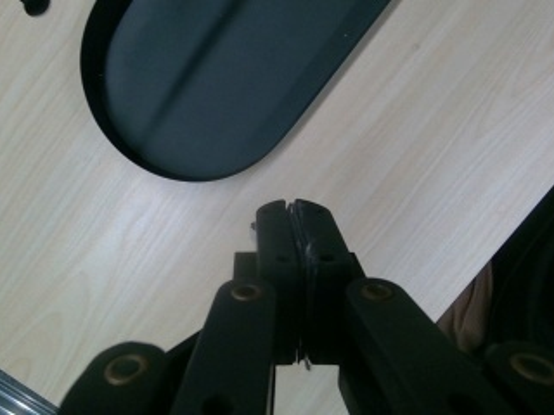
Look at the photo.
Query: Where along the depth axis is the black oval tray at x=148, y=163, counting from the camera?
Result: 11.0in
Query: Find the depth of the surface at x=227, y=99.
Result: 11.0in
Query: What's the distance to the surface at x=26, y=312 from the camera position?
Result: 11.6in
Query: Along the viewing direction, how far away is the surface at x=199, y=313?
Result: 11.9in
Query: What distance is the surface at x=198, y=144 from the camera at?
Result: 11.1in
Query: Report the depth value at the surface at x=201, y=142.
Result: 11.1in
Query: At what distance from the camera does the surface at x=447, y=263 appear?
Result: 12.0in
